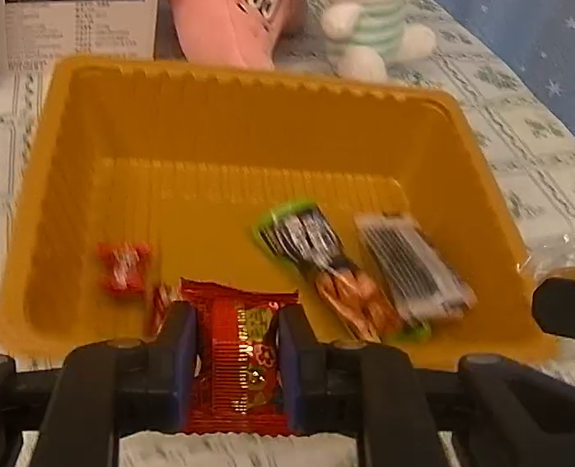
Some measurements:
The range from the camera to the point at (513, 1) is 30.9in.
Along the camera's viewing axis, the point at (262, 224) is 14.3in out.
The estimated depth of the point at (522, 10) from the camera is 31.4in.
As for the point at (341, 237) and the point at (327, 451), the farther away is the point at (341, 237).
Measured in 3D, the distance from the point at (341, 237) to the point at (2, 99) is 10.6in.
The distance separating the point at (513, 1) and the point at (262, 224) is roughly 24.7in.
